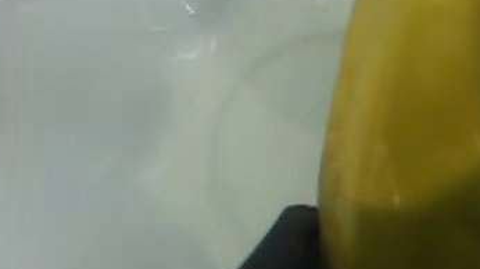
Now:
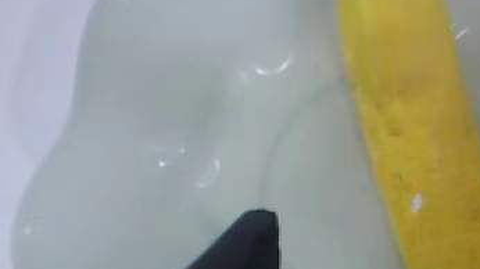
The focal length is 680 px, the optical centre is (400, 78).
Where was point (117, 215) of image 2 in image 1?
[37, 102]
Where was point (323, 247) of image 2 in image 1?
[253, 168]
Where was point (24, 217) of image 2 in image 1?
out of view
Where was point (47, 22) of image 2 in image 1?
out of view
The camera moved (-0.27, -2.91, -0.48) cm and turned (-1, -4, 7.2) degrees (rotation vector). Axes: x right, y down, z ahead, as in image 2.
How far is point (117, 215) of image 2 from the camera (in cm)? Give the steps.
Same point in image 1: (37, 102)
Lens distortion: small
Corrected for the turn = (37, 102) rotated by (1, 4, -7.2) degrees = (101, 130)
Disparity in y = 130 - 215 = -85 px
Pixels from centre = 130 - 78 = 52 px
Depth = (focal length · move down - pixels from centre · move ahead) / disparity = (680 · (-2.91) - 52 · (-0.48)) / (-85) = (-1978.8 - (-24.96)) / (-85) = -1953.84 / (-85) = 23.0 cm
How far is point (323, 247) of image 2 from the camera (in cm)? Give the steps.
Same point in image 1: (253, 168)
Lens distortion: small
Corrected for the turn = (253, 168) rotated by (1, 4, -7.2) degrees = (314, 169)
Disparity in y = 169 - 247 = -78 px
Pixels from centre = 169 - 78 = 91 px
Depth = (focal length · move down - pixels from centre · move ahead) / disparity = (680 · (-2.91) - 91 · (-0.48)) / (-78) = (-1978.8 - (-43.68)) / (-78) = -1935.12 / (-78) = 24.8 cm
